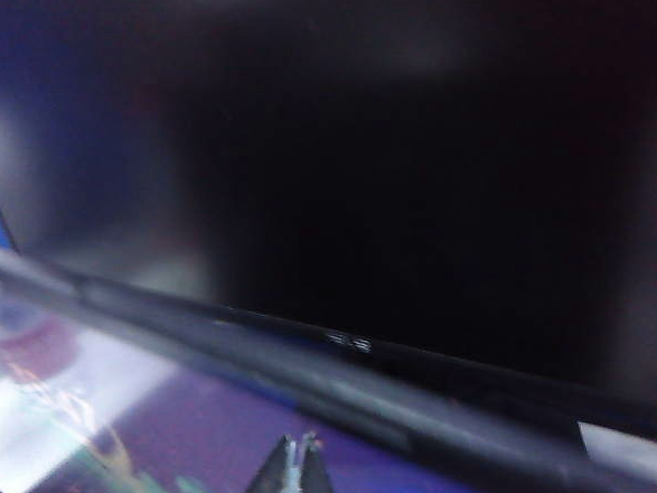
point [534, 431] z-depth (centimetres): 37.1
estimated 3D distance, point [578, 325] to point [303, 226] (centimetres): 13.4
real distance point [601, 167] to point [555, 249] (centimetres): 3.8
